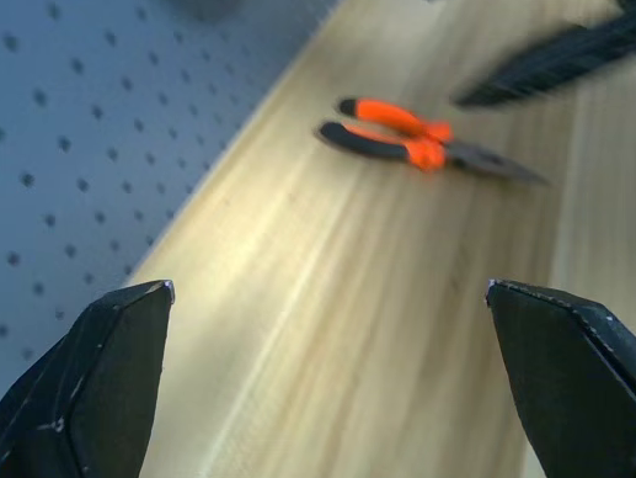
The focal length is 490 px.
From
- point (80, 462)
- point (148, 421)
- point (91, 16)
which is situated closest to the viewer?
point (80, 462)

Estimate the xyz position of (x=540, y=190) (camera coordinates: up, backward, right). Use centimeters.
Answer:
(3.4, -34.8, 15.5)

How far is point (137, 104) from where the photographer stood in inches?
9.81

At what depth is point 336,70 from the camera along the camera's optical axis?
1.403ft

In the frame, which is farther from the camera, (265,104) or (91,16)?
(265,104)

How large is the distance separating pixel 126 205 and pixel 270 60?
185 mm

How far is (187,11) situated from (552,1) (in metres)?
0.43

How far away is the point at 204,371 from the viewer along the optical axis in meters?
0.26

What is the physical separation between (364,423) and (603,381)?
188 millimetres

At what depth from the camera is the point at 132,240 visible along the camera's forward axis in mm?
280

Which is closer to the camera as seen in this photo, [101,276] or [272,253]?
[101,276]

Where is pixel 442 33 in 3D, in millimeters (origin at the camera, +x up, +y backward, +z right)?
(195, -475, 118)

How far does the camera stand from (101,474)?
0.07 metres

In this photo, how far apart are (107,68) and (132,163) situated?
5.4 centimetres

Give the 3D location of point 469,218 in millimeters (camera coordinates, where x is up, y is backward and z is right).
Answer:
(13, -330, 100)

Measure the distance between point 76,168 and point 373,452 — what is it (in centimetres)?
19.6

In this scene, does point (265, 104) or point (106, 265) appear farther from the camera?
point (265, 104)

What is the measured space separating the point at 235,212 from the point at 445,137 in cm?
16.5

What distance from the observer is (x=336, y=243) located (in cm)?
31.3

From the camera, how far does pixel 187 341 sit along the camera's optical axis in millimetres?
267

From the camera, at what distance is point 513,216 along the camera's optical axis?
332 mm

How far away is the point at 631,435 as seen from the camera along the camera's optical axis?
6.6 cm

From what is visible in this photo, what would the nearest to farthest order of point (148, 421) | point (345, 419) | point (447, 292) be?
point (148, 421), point (345, 419), point (447, 292)
